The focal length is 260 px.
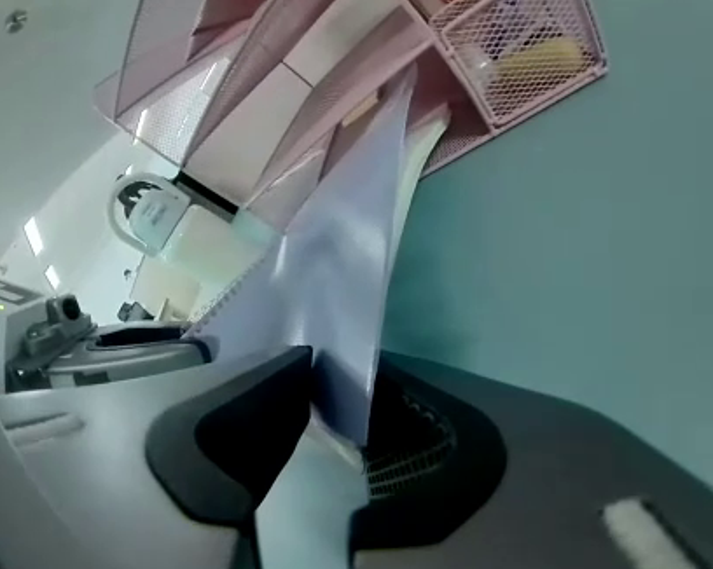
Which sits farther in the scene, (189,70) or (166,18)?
(189,70)

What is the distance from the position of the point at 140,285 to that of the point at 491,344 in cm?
212.2

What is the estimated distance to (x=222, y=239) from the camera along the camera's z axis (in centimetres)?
28.4

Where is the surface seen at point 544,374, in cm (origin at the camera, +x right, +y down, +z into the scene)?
(7.6, 4.0, 9.8)

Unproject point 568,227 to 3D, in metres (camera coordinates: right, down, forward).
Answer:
(0.102, -0.022, 0.106)

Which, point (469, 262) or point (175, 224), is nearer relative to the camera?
point (469, 262)

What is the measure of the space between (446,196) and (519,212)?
0.183 ft

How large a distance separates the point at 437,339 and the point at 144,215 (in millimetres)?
306

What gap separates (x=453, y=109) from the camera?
0.190m

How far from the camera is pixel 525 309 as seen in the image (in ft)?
0.369

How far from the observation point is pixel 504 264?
0.417 feet

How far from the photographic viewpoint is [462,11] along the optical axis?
0.368 ft

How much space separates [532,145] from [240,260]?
0.306 metres

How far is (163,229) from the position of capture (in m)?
0.244

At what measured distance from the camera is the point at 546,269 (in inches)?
4.34

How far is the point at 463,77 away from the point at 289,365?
18.4 cm

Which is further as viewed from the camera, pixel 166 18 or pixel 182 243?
pixel 182 243

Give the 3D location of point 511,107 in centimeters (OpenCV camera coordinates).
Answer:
(10.7, -11.1, 13.5)

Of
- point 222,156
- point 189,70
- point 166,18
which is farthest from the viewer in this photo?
point 222,156

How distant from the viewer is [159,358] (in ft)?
0.433

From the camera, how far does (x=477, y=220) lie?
0.147 m

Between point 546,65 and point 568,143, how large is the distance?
58 mm

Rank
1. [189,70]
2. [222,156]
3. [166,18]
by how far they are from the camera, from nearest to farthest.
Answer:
[166,18]
[189,70]
[222,156]
